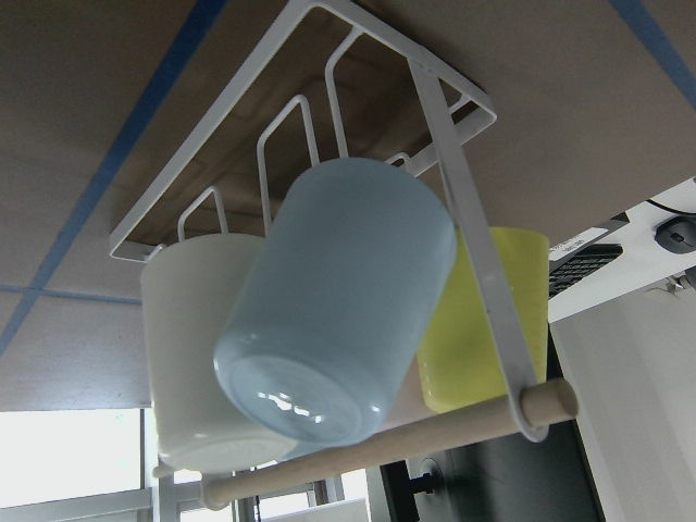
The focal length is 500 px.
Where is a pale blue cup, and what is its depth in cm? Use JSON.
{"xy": [337, 301], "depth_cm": 15.3}
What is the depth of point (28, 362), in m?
0.524
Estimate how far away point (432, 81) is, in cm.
23.4
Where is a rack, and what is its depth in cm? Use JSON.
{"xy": [533, 407], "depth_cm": 16.6}
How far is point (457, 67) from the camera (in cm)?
25.7
